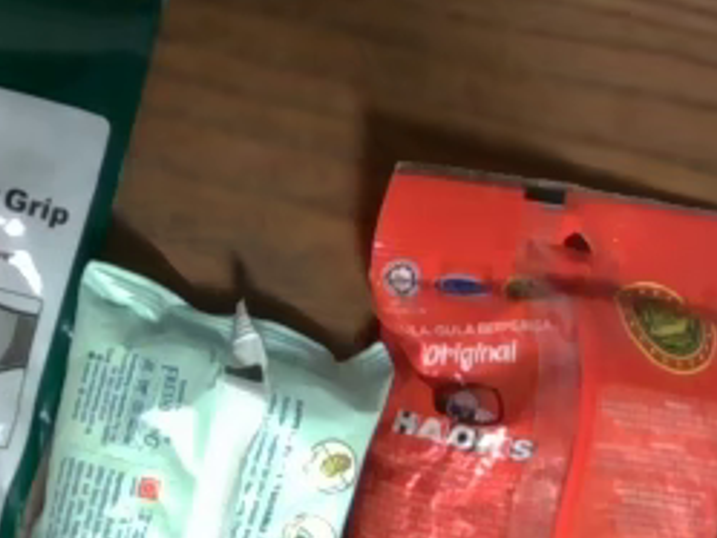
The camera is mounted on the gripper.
Please report how much more distance separates the camera from the surface at [298, 53] than from the surface at [7, 323]. Answer in cm. Just the number. 3.6
Please report how much more distance separates the camera from the surface at [611, 128] than from the surface at [387, 188]. Answer in cm. Just the number. 4.3
Please report how much more distance separates the camera from the surface at [657, 176] than from the surface at [70, 81]. Answer in cm. Just the number. 5.5
need distance the surface at [611, 128] to the surface at [657, 176]
Answer in cm. Just the number. 1.9
What is the depth value of the surface at [4, 306] in cm? Just the number. 21.7
How much distance lies between the surface at [70, 81] and the surface at [7, 323], point to point in cm? Just the number. 6.3
Now find how far the surface at [4, 306] is from the surface at [387, 188]. Answer in cm. Just the number. 9.8
